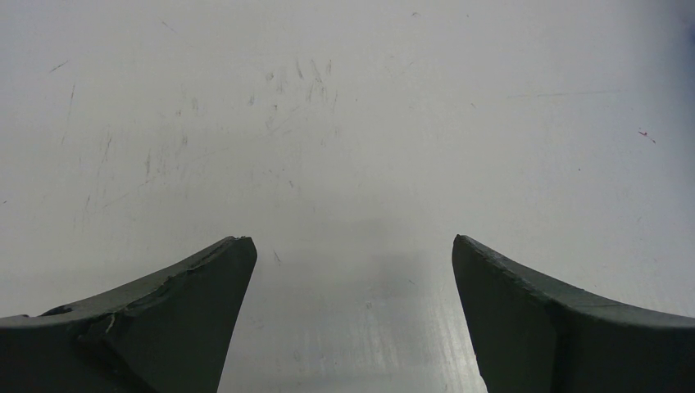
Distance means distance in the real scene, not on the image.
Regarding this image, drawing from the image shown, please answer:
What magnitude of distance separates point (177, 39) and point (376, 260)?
0.223 m

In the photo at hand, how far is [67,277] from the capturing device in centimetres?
20.6

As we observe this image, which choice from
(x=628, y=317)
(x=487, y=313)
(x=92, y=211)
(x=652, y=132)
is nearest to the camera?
(x=628, y=317)

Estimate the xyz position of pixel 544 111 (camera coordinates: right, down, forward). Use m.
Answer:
(0.137, -0.063, 0.252)

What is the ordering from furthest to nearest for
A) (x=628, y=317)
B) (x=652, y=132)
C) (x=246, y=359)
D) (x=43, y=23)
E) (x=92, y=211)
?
(x=43, y=23) > (x=652, y=132) > (x=92, y=211) > (x=246, y=359) > (x=628, y=317)

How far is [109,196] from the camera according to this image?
8.80 inches

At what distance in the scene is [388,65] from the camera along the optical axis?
0.867 ft

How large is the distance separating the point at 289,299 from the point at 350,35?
19.9 cm

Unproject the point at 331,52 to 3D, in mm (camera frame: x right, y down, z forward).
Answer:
(-16, -111, 267)

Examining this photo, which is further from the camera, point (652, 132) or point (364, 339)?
point (652, 132)

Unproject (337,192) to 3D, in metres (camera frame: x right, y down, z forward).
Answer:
(-0.010, -0.004, 0.228)

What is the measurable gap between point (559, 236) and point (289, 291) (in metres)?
0.168

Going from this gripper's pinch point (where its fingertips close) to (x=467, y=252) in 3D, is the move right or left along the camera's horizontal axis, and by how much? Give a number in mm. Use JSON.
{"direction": "right", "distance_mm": 44}

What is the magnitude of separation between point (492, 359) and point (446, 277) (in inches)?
4.07

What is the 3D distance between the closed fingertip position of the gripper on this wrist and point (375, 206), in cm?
7.9

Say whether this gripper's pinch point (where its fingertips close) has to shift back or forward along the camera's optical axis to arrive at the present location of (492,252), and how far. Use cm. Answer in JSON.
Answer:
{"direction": "back", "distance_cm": 2.8}

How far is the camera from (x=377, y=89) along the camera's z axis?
0.841 feet

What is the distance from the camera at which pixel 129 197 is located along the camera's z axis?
0.734 feet

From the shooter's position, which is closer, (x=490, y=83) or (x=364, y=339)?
(x=364, y=339)

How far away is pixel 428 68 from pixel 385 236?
133mm

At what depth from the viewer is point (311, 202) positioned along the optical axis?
22.5 cm

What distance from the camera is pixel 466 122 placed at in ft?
0.813

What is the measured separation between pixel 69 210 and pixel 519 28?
346 mm

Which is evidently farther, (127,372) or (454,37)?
(454,37)

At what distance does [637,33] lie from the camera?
0.280 metres

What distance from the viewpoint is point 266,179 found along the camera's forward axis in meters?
0.230

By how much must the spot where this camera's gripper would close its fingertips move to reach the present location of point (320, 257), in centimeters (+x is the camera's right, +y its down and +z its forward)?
(-1.8, 1.6, 6.4)
